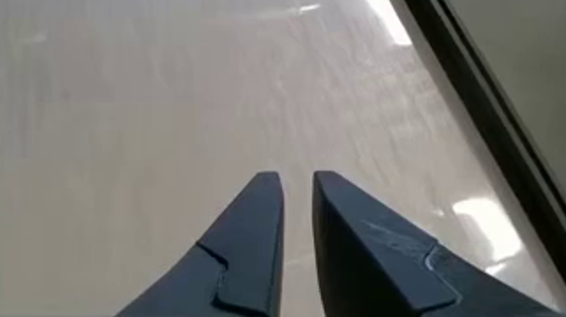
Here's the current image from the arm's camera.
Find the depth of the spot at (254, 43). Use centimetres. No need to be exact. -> roughly 33 cm
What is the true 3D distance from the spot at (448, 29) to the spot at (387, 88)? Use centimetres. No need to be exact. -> roughly 7 cm
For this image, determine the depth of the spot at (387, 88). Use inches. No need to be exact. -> roughly 14 in
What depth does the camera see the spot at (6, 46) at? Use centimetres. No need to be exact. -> roughly 27 cm
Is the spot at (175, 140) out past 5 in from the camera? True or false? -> true
